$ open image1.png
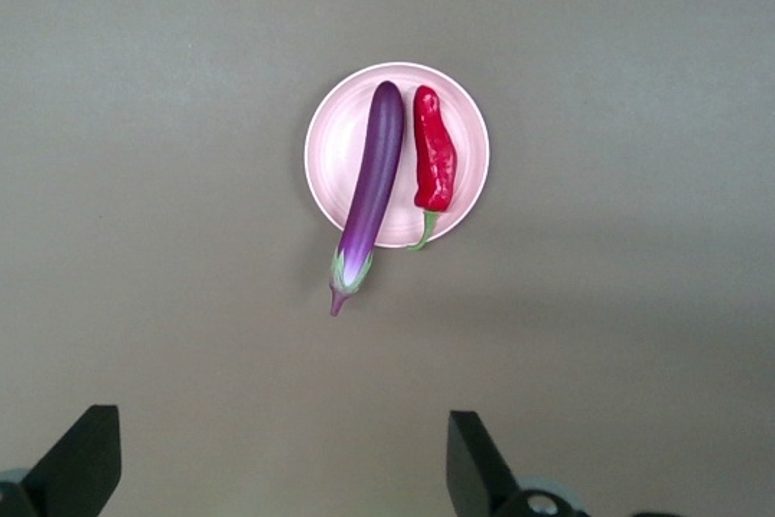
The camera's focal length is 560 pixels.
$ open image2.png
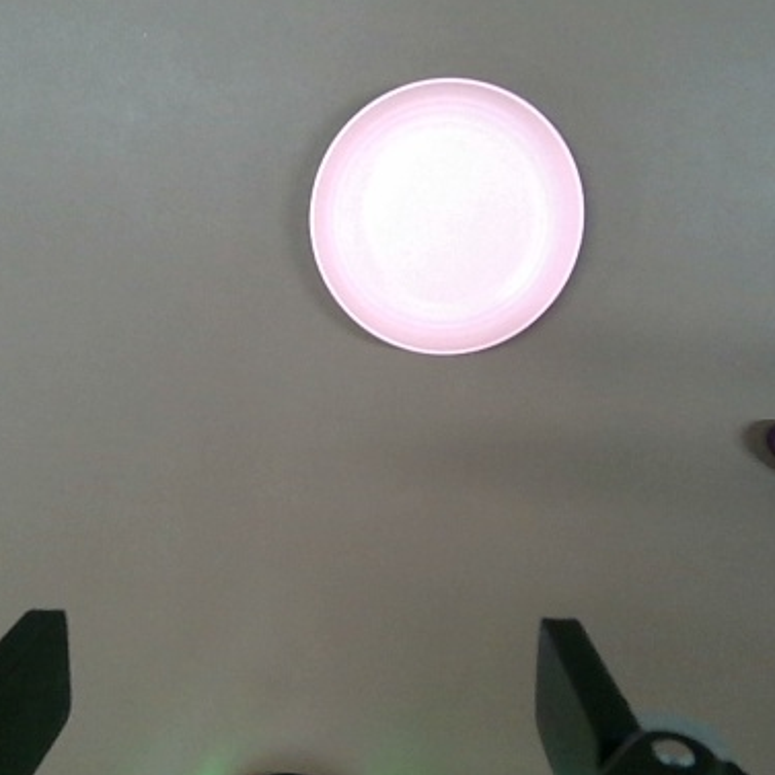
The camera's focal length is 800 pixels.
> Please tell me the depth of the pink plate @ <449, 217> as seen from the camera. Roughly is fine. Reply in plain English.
Estimated at 594mm.
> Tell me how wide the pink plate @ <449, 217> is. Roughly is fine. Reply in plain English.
Approximately 198mm.
